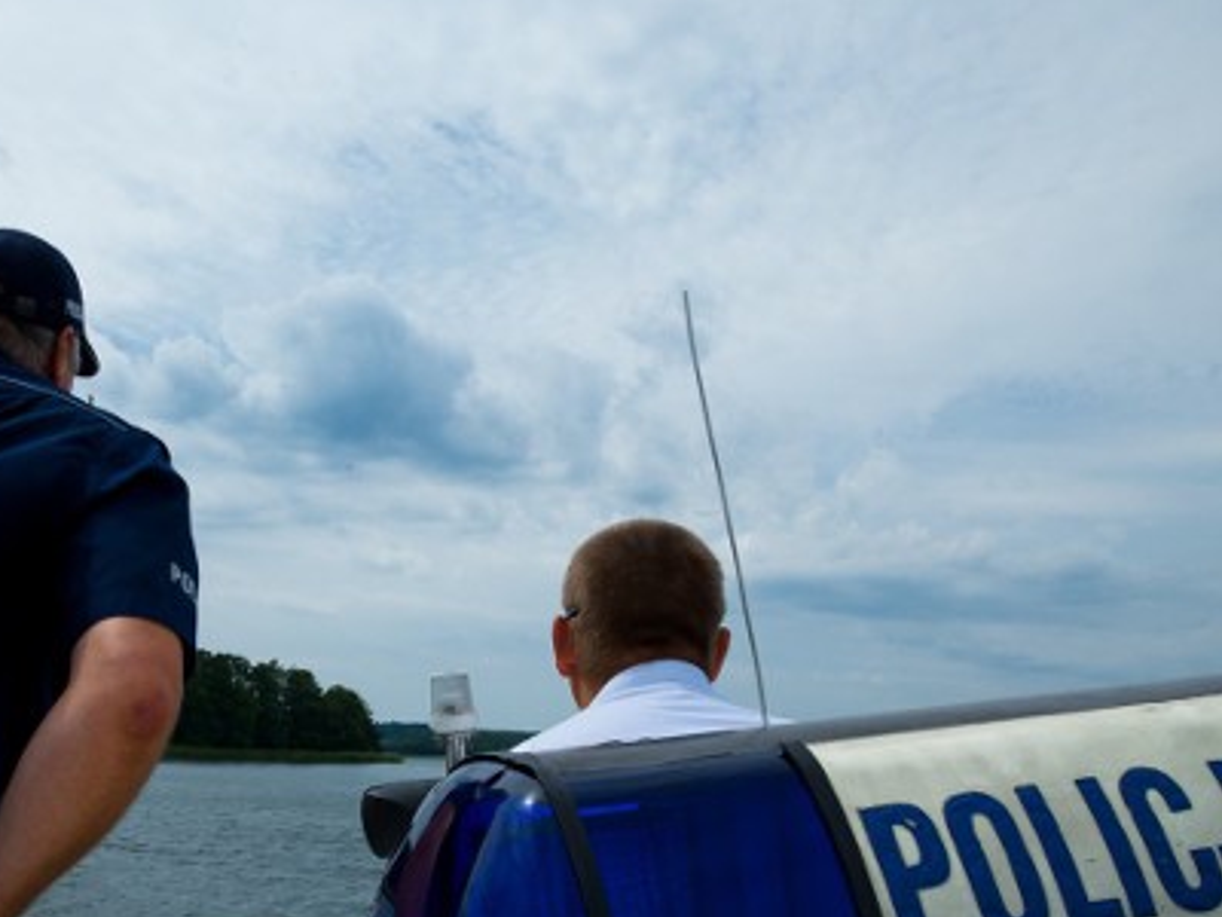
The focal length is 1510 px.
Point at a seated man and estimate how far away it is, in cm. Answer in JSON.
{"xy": [643, 640], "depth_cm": 202.2}
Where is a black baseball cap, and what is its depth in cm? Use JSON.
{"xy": [19, 279], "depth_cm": 169.8}
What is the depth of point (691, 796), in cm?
104.0
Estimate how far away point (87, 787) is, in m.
1.374
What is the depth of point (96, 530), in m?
1.452
